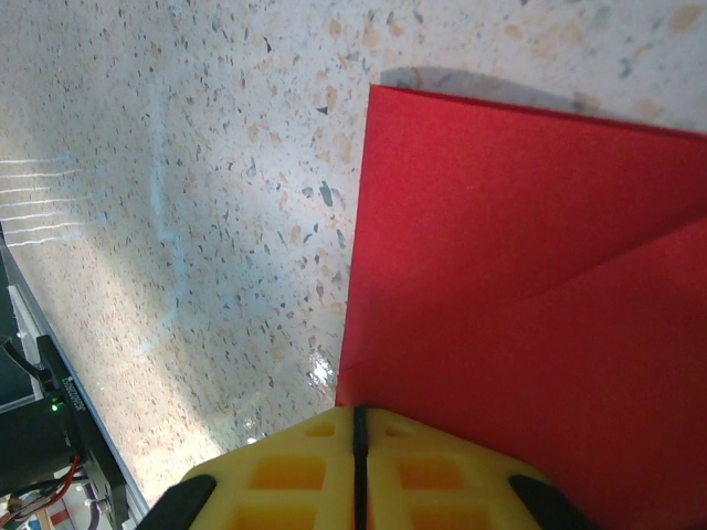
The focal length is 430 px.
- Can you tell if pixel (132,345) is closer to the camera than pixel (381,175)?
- no
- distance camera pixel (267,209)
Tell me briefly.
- Roughly 0.104 metres from the viewpoint.
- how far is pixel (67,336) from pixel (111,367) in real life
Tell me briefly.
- Somewhere around 0.121 metres.
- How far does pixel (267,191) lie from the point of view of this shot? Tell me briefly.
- It's roughly 0.102 metres from the lens.
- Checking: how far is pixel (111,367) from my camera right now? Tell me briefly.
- The camera is 0.262 metres from pixel (111,367).
